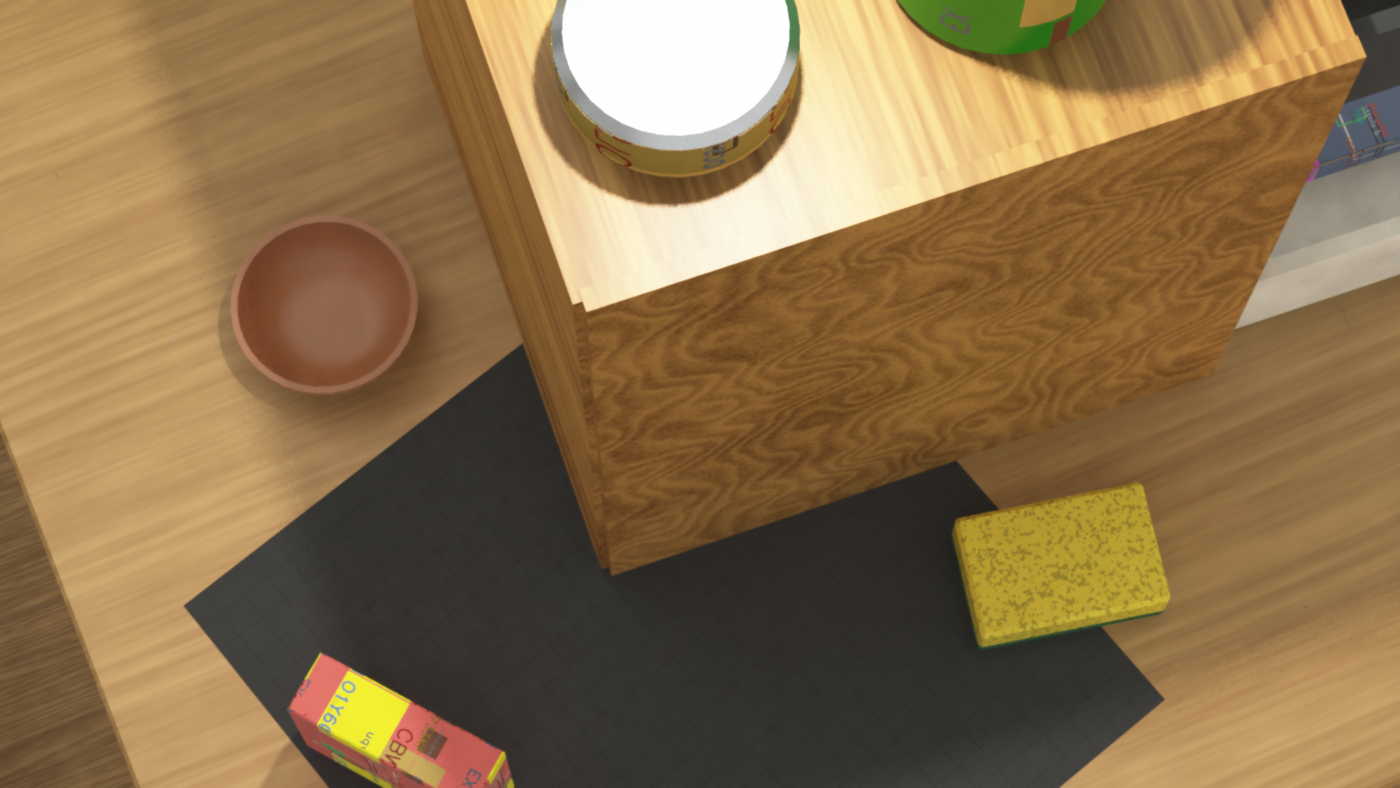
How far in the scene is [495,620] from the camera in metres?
1.569

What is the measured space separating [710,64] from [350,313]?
44.7cm

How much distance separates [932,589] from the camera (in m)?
1.573

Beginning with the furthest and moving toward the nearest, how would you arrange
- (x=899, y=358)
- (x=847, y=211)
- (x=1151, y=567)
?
(x=1151, y=567) > (x=899, y=358) > (x=847, y=211)

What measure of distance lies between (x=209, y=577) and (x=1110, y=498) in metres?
0.402

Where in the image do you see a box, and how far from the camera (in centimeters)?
(390,734), 147.1 centimeters

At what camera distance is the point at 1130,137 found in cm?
123.0

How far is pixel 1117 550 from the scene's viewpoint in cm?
155.1

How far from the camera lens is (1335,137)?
1602 millimetres

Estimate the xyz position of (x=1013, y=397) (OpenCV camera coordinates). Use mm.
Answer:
(135, 2, 1518)

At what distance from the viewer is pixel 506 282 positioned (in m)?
1.575

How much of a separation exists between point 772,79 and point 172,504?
494mm

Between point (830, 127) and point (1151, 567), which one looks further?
point (1151, 567)

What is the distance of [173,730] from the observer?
1.555m

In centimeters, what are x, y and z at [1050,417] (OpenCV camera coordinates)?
(15.6, 1.0, 157.4)

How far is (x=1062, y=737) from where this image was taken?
1554 millimetres

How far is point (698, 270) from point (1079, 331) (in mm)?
287

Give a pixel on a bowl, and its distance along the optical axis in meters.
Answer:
[324,305], 1.607 meters

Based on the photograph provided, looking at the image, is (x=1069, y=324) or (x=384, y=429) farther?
(x=384, y=429)
